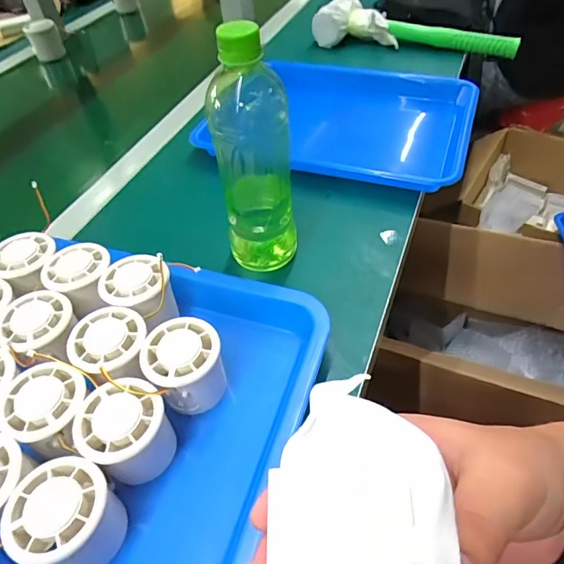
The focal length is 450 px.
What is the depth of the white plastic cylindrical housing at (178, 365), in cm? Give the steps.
Edge pixels: (184, 316), (184, 415)
Real size ≈ 7.5 cm
Size in the image = 415 - 316 = 99 px
Distance from the camera = focal length × real size / size in the image = 450 × 7.5 / 99 = 34.1 cm
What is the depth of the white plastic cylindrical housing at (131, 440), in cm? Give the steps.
Edge pixels: (71, 434), (176, 434)
Real size ≈ 7.2 cm
Size in the image = 176 - 71 = 105 px
Distance from the camera = focal length × real size / size in the image = 450 × 7.2 / 105 = 30.9 cm
